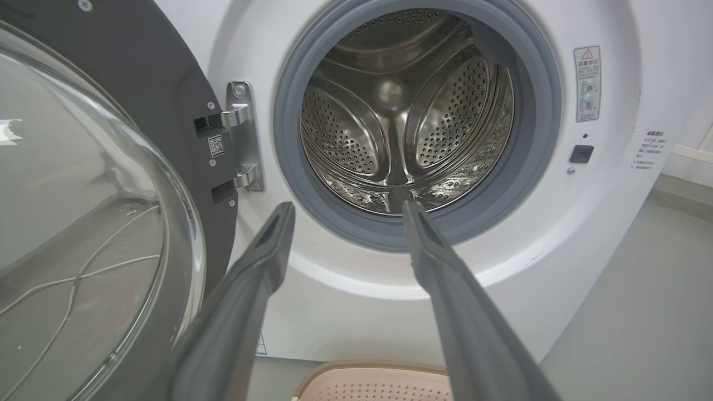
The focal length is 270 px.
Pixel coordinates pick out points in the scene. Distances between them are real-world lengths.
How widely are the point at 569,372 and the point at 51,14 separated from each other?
0.89 m

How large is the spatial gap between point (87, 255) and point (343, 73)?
1.891 feet

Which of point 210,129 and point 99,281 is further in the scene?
point 210,129

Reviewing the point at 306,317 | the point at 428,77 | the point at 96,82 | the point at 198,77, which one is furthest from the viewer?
the point at 428,77

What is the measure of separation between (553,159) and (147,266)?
454 millimetres

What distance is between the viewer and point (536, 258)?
38.7cm

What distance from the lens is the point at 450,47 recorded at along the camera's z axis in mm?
618

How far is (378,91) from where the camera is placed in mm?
665

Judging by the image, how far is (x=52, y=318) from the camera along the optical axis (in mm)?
194

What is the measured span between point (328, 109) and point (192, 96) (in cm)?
47.7

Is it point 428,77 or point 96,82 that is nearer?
point 96,82

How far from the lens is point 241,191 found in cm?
37.9

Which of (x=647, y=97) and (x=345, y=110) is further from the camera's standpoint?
(x=345, y=110)

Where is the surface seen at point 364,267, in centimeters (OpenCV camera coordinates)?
(1.6, 11.7, 44.0)

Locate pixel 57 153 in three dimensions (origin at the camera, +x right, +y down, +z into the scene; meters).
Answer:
(-0.190, -0.026, 0.169)

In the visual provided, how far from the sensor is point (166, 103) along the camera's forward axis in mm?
228

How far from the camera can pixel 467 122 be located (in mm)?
709

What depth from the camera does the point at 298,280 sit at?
1.425ft

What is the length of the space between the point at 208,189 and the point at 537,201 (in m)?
0.40

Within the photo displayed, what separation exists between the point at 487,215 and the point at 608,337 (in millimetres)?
575

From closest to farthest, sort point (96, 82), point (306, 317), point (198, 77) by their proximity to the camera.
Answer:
point (96, 82) → point (198, 77) → point (306, 317)

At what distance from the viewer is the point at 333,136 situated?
28.99 inches

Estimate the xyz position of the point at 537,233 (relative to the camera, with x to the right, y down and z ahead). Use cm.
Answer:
(25.8, 5.5, 38.6)
